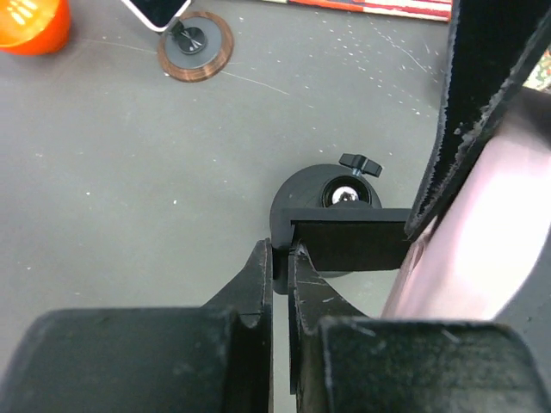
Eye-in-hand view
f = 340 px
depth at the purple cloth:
No purple cloth in view.
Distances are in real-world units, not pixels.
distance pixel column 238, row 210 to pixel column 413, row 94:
22.9 cm.
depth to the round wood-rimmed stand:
39.4 cm.
